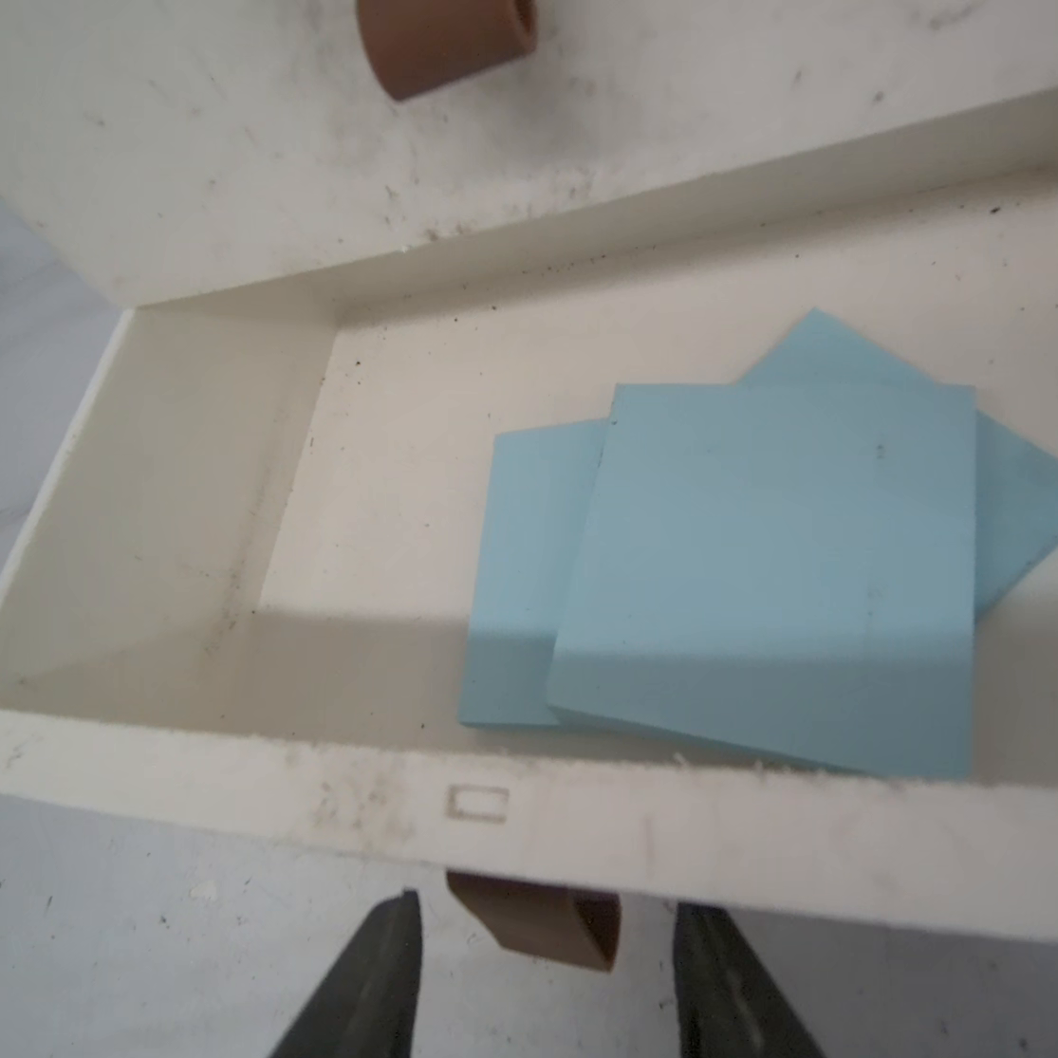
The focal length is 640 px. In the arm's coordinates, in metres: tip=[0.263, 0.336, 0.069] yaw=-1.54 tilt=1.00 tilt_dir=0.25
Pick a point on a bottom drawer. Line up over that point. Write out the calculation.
Bottom drawer: at (348, 798)
Spot straight below the gripper: (625, 937)
Gap right in the picture: about -0.023 m
Gap up in the picture: about 0.016 m
Picture right, in the arm's axes = (cos(yaw), sin(yaw)) = (cos(-1.54), sin(-1.54)) = (0.031, -1.000)
Picture up, in the arm's axes = (-sin(yaw), cos(yaw)) = (1.000, 0.031)
Move = gap right * picture right + gap up * picture up = -0.023 * (0.031, -1.000) + 0.016 * (1.000, 0.031) = (0.015, 0.023) m
Goal = tip + move = (0.263, 0.336) + (0.015, 0.023) = (0.278, 0.359) m
Distance to move = sqrt(0.015^2 + 0.023^2) = 0.027 m
Lined up before moving (within 0.02 m)? 0.027 >= 0.02, so no
